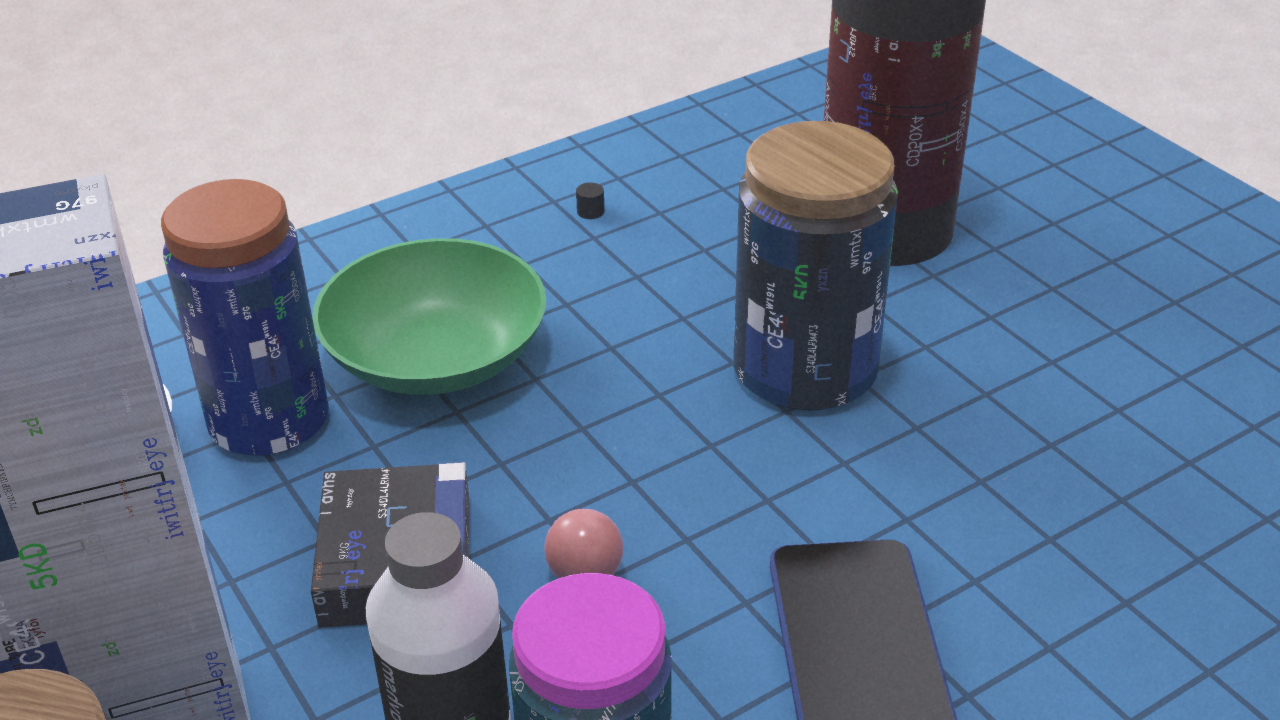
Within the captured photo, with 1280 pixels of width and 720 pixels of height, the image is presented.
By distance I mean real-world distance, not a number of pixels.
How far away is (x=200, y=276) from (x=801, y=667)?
346 mm

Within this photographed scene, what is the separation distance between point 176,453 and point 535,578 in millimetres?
227

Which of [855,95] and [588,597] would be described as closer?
[588,597]

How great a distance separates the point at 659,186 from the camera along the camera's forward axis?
103.9 centimetres

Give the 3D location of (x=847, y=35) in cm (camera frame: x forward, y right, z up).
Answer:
(88.7, 11.9, 18.6)

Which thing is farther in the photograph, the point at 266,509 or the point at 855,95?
the point at 855,95

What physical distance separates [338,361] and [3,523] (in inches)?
11.69

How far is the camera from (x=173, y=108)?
109.80 inches

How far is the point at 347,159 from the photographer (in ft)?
8.681

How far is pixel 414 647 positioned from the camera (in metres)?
0.617

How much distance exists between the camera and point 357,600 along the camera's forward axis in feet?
2.400

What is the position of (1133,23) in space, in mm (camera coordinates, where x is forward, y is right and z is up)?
(2993, 957, 653)

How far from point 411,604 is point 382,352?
307 mm

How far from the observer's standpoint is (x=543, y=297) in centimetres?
88.3

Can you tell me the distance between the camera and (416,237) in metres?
0.997

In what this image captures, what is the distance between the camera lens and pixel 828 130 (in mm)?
817

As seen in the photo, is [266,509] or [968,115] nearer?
[266,509]
